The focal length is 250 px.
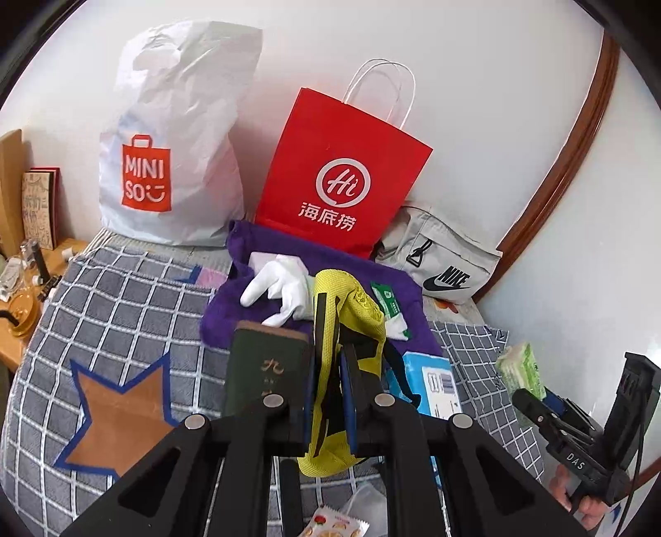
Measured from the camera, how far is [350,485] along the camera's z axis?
8.50 inches

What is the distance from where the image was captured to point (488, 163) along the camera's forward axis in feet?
1.58

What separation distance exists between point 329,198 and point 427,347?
28.9cm

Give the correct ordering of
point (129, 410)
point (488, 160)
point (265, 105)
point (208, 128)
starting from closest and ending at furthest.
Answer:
point (129, 410), point (208, 128), point (265, 105), point (488, 160)

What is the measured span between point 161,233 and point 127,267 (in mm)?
72

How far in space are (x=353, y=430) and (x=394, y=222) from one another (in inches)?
18.81

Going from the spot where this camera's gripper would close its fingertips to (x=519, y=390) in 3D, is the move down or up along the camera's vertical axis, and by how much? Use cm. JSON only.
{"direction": "down", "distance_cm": 5.8}

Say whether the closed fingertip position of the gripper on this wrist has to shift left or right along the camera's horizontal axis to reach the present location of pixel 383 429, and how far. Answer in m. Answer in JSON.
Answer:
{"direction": "right", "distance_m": 0.018}

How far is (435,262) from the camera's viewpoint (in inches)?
19.36

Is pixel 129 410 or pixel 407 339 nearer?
pixel 129 410

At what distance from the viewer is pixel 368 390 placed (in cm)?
8.6

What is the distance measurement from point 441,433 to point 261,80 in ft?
1.64

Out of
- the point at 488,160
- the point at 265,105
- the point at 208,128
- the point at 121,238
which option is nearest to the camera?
the point at 208,128

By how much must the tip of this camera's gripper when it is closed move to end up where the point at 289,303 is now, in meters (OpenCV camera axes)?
(-0.043, -0.015, 0.161)

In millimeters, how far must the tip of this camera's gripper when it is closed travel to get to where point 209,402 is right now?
174

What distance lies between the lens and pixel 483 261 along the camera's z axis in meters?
0.53

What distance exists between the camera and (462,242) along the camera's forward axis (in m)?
0.49

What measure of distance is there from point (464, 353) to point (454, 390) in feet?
0.67

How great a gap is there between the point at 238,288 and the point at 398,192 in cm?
29.3

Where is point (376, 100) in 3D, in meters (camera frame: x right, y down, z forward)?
(0.092, -0.346, 0.374)

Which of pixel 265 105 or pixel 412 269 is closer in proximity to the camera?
pixel 265 105

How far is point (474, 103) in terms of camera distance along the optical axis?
0.37m

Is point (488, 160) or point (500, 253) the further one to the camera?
point (500, 253)

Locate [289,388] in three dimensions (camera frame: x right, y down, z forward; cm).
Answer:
(-1.3, 3.7, 8.7)

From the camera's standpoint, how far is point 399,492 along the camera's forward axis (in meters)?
0.04

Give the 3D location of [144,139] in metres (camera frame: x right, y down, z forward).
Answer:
(-0.207, -0.168, 0.197)

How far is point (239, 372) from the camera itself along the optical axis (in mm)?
207
